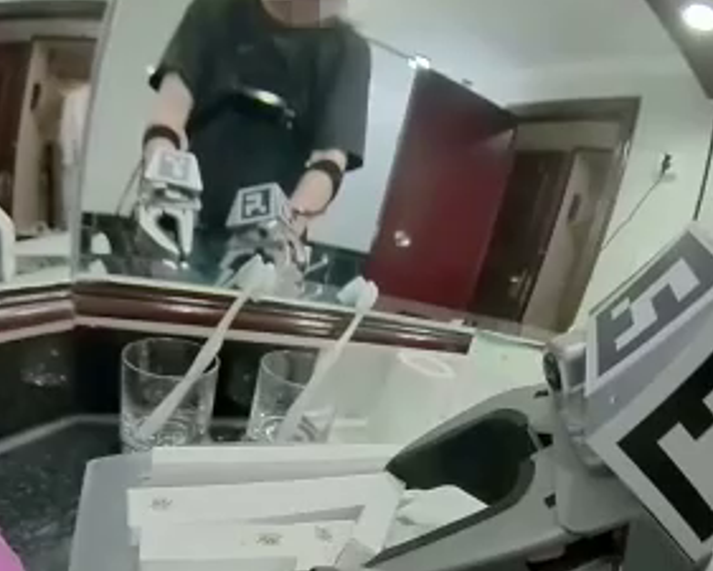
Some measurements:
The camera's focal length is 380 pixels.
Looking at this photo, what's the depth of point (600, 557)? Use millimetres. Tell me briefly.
About 111 millimeters.

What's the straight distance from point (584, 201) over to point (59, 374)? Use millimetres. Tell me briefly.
Best guess: 2090 millimeters.

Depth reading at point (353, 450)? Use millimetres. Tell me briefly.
Roughly 256 millimeters.

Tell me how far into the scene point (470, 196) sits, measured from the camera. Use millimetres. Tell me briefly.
Close to 2173 millimeters.

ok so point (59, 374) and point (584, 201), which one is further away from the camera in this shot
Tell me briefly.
Probably point (584, 201).

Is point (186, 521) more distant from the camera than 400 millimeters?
Nope

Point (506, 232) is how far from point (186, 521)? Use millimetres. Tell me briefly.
About 2326 millimeters apart.

